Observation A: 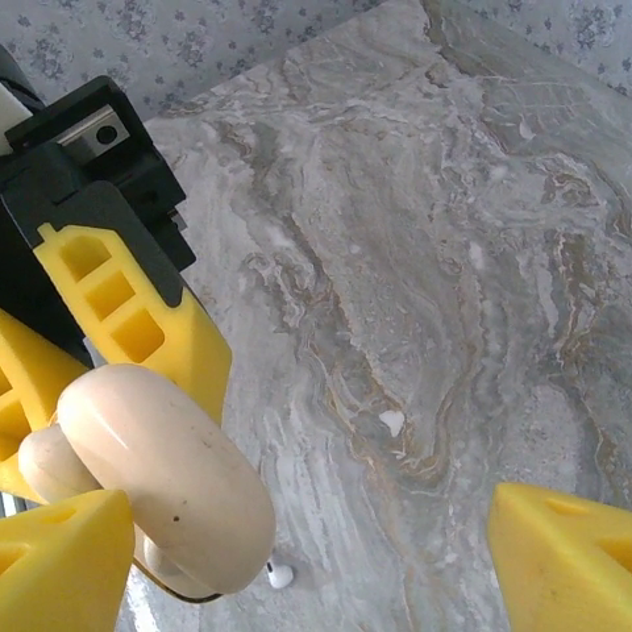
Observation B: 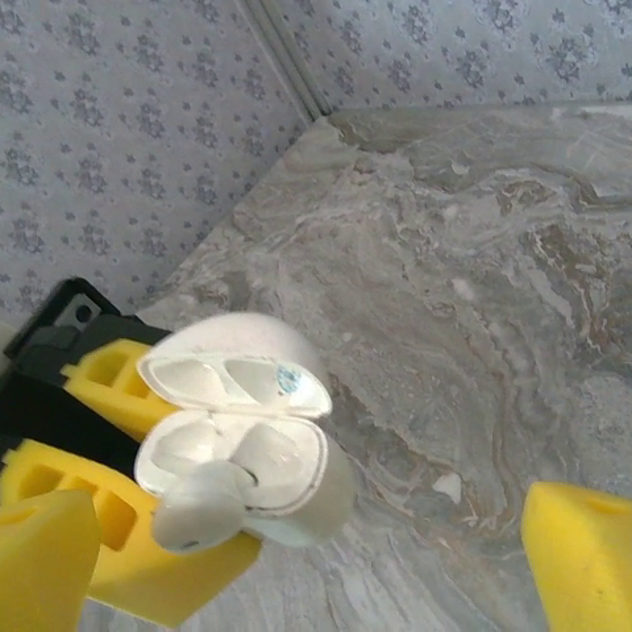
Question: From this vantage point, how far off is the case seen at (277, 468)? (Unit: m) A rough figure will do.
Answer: 0.10 m.

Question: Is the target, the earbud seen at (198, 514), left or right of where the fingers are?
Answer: Left.

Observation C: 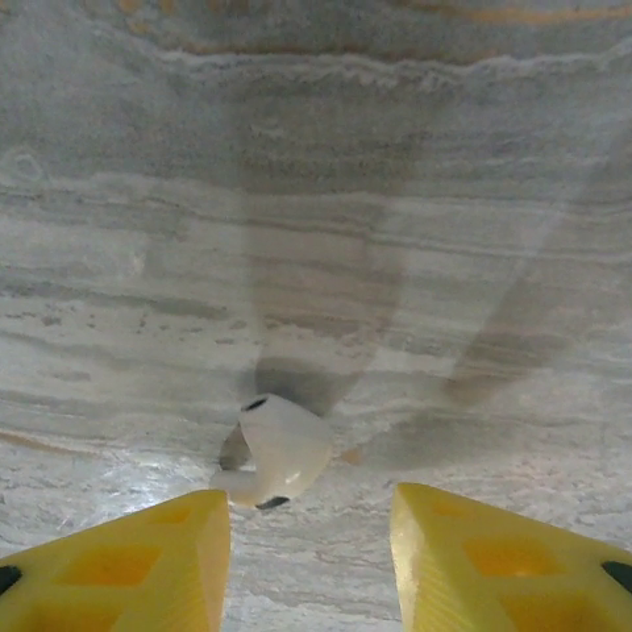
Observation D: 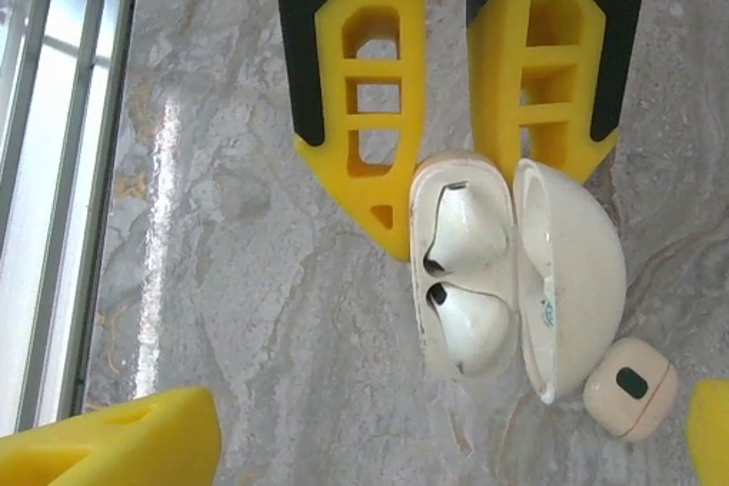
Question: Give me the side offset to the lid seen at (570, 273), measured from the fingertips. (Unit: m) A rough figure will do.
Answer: Right 0.02 m.

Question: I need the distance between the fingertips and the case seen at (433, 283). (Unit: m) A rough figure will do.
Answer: 0.03 m.

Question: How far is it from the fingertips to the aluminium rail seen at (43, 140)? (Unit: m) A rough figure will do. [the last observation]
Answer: 0.33 m.

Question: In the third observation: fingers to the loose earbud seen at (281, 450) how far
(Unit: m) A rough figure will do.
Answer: 0.02 m.

